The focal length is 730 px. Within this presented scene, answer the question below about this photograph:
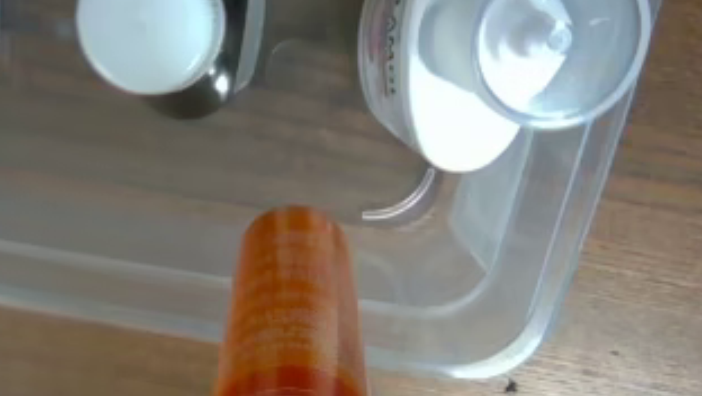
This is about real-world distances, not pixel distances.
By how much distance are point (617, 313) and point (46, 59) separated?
243 mm

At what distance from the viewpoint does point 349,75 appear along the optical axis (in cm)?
27.5

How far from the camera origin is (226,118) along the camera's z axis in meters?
0.276

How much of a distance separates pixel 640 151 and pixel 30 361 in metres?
0.257

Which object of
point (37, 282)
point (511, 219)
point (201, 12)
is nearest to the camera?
point (201, 12)

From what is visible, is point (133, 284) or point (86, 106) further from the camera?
point (86, 106)

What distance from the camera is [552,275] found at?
0.635 feet

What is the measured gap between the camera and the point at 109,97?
0.271 metres

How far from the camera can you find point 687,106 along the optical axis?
0.945ft

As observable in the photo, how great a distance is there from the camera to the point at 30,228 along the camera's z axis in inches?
11.02

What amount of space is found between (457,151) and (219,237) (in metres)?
0.130

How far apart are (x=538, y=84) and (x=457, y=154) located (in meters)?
0.052

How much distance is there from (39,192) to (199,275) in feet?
0.234

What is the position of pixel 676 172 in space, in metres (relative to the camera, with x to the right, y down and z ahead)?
(0.119, -0.008, 0.293)

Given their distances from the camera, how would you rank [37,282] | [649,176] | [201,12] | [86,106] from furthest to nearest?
[649,176], [86,106], [37,282], [201,12]

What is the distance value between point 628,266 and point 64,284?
215mm

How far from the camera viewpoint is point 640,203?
11.60 inches

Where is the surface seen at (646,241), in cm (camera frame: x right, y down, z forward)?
(11.2, 1.8, 29.8)

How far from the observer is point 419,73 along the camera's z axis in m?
0.176

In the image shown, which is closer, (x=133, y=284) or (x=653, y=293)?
(x=133, y=284)

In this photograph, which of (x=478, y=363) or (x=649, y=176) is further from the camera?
(x=649, y=176)

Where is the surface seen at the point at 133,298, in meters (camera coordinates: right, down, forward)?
(-0.059, 0.027, 0.192)

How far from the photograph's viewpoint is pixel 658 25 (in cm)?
28.2
